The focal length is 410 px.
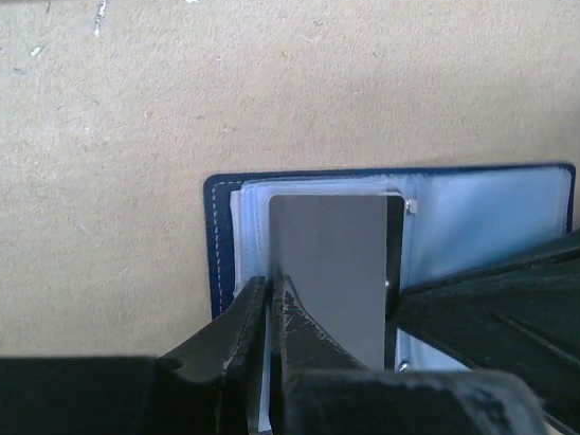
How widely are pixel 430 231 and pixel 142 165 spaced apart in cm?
11.4

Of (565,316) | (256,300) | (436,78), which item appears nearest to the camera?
(256,300)

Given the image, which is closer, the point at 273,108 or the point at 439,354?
the point at 273,108

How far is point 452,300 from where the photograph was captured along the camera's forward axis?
15.3 cm

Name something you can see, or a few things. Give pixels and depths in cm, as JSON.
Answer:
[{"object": "grey card", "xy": [336, 266], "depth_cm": 16.2}]

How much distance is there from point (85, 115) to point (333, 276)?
0.106 m

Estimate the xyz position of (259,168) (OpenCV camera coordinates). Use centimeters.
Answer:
(-1.1, -1.8, 15.3)

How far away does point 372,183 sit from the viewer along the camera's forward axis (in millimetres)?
161

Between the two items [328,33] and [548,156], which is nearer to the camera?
[328,33]

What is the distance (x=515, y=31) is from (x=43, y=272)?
0.670 ft

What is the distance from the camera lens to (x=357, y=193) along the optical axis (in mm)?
160

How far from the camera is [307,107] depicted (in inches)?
6.03

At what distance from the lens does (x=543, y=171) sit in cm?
18.0

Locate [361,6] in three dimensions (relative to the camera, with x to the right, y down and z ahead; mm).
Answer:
(26, -78, 151)

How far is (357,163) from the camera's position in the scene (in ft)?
0.530

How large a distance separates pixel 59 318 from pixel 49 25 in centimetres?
9.8

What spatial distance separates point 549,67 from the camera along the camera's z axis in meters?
0.174

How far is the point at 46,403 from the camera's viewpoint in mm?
31
